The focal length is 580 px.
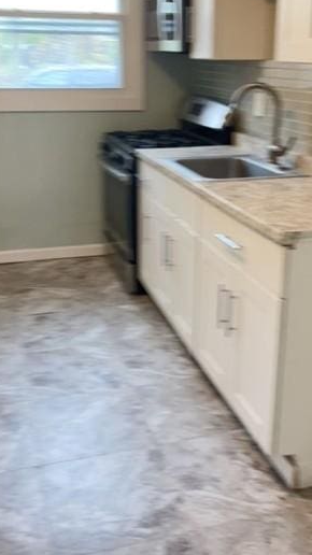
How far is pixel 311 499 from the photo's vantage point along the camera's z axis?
1953 millimetres

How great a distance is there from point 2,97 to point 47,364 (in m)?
1.85

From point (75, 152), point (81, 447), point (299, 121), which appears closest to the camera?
point (81, 447)

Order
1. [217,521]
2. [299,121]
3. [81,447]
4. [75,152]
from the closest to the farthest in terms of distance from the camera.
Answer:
[217,521] < [81,447] < [299,121] < [75,152]

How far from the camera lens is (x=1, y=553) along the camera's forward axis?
5.76 feet

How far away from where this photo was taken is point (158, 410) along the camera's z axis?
95.4 inches

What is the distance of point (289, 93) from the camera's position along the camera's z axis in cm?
272

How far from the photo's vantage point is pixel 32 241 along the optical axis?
4.05 meters

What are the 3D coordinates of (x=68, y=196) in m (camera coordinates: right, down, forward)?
(-0.61, -0.56, 4.01)

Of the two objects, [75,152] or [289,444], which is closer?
[289,444]

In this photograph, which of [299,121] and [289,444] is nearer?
[289,444]

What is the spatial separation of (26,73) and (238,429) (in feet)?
8.60

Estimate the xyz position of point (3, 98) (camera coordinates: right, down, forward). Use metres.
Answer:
(-0.97, -1.14, 3.67)

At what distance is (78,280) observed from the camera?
374cm

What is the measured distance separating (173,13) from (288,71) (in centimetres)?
84

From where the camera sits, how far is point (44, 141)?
3844 mm

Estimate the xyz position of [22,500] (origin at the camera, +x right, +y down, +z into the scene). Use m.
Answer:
(-0.43, 0.71, 1.95)

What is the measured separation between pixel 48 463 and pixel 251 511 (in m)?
0.72

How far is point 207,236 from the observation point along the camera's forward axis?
2.36 metres

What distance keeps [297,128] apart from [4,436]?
6.05 ft

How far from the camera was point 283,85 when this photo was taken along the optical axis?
9.12 feet

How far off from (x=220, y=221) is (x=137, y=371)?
2.91ft
